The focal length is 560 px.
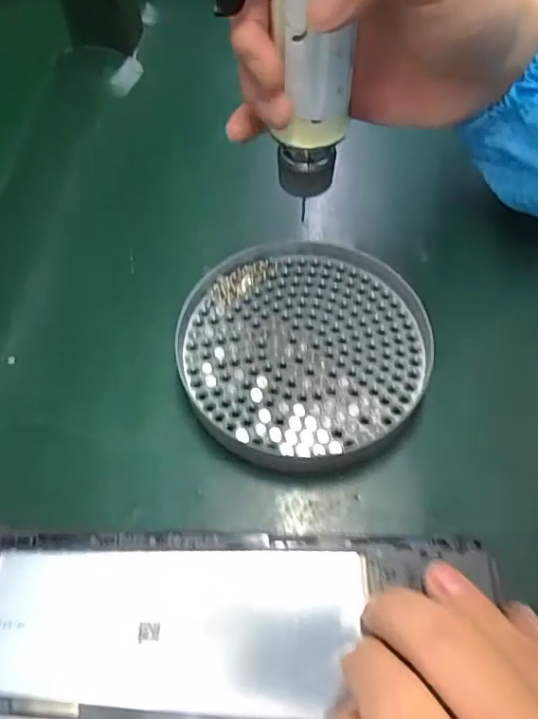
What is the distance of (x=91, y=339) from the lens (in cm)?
29.0

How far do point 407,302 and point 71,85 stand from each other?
0.27 m

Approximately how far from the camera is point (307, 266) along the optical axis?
0.28 metres

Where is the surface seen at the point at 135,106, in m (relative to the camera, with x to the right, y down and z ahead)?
(-0.091, -0.173, 0.382)

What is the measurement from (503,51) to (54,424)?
238 mm

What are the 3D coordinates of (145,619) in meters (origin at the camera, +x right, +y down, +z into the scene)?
(-0.042, 0.088, 0.189)

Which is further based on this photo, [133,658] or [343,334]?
[343,334]

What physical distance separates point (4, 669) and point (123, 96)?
0.34 meters

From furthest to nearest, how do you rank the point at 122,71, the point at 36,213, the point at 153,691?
the point at 122,71 > the point at 36,213 > the point at 153,691

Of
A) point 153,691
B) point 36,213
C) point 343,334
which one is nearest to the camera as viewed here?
point 153,691

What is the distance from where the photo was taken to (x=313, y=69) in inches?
8.27

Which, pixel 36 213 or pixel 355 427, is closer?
pixel 355 427

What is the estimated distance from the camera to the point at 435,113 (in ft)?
0.79

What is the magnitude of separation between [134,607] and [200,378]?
0.10 m

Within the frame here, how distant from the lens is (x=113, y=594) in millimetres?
194

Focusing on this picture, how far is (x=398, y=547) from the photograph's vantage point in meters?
0.20

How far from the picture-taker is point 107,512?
238 millimetres

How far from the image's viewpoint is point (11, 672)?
0.18 m

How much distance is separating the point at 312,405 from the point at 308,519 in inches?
1.89

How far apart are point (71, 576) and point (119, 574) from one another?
0.66 inches

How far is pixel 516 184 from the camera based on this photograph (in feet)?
0.88

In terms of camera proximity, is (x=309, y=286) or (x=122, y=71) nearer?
(x=309, y=286)

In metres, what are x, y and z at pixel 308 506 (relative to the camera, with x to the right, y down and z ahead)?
(0.016, 0.061, 0.232)
